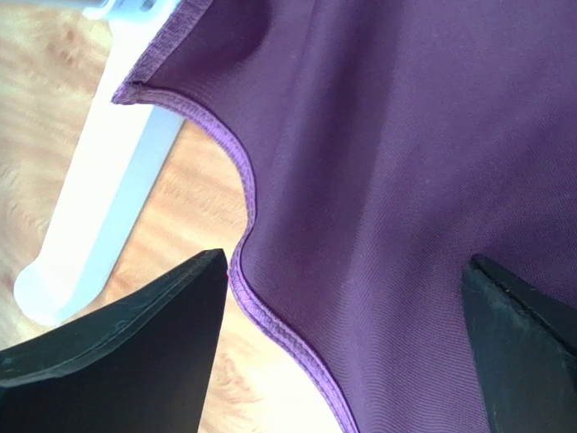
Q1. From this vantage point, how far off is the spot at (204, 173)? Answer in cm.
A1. 21.4

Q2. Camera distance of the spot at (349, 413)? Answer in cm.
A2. 18.4

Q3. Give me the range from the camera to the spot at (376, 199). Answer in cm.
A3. 16.4

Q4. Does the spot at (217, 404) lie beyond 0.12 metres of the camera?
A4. Yes

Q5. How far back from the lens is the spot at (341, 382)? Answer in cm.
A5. 18.5

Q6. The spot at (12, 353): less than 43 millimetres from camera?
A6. No

